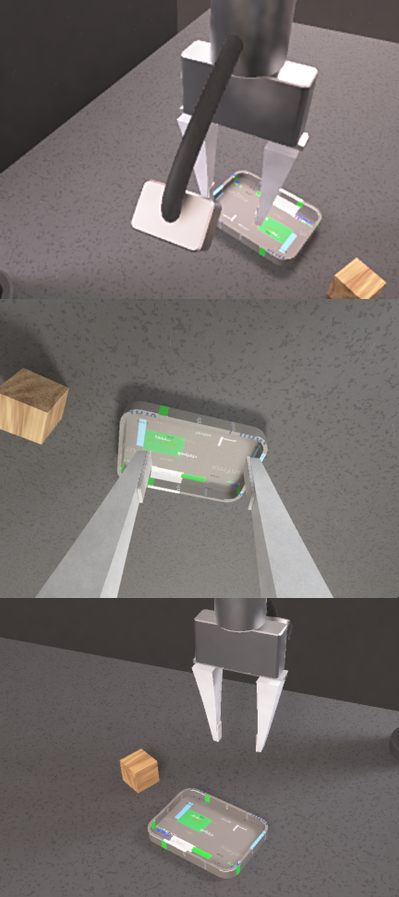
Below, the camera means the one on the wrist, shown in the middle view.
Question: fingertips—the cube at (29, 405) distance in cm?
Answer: 14.5

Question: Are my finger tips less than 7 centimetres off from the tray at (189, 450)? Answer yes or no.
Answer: no

